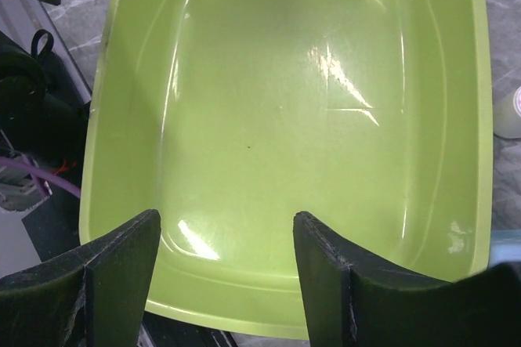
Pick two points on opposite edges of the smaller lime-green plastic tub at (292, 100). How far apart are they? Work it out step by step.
Real size ≈ 27.7 cm
Opposite edges: (85, 163), (490, 163)
Size in the image = 490 - 85 = 405 px
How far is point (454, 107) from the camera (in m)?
0.245
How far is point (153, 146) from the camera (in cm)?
33.4
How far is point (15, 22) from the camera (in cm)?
40.0
